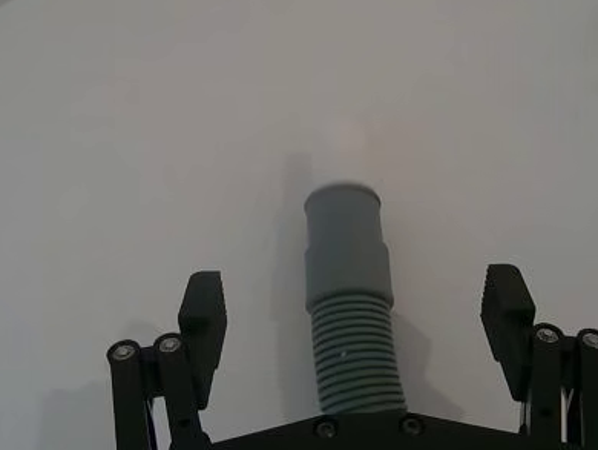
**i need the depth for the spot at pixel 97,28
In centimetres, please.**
From the lens, the spot at pixel 97,28 is about 24.9 cm away.

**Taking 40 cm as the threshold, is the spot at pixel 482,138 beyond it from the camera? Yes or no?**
no

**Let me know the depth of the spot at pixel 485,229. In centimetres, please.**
The camera sees the spot at pixel 485,229 at a depth of 20.2 cm.

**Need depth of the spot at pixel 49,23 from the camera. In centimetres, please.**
The camera is separated from the spot at pixel 49,23 by 25.2 cm.

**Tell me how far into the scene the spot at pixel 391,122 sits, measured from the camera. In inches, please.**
Looking through the camera, the spot at pixel 391,122 is about 8.8 in away.

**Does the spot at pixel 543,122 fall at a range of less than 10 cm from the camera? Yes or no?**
no

